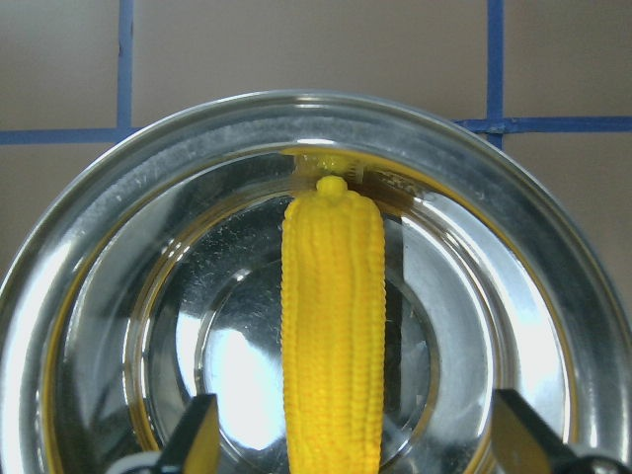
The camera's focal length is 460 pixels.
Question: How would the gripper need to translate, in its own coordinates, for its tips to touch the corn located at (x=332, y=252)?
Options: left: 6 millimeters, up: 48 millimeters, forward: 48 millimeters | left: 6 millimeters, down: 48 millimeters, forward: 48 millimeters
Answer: left: 6 millimeters, up: 48 millimeters, forward: 48 millimeters

